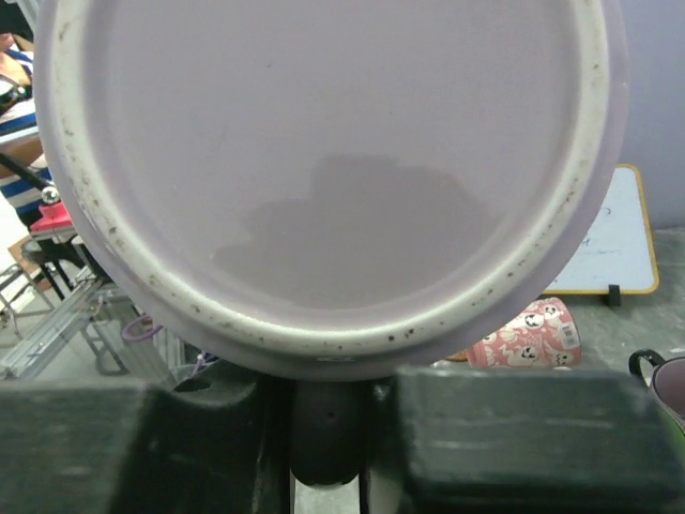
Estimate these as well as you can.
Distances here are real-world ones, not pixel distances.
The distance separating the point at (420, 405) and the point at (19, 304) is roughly 309.1 centimetres.
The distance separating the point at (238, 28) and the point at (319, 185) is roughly 3.0 centimetres.
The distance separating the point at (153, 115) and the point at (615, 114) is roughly 8.1 centimetres.
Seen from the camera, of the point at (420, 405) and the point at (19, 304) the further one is the point at (19, 304).
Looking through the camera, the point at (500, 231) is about 7.3 centimetres away.
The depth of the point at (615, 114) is 7.3 centimetres.
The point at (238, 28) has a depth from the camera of 7.1 centimetres.
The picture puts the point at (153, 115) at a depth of 7.2 centimetres.
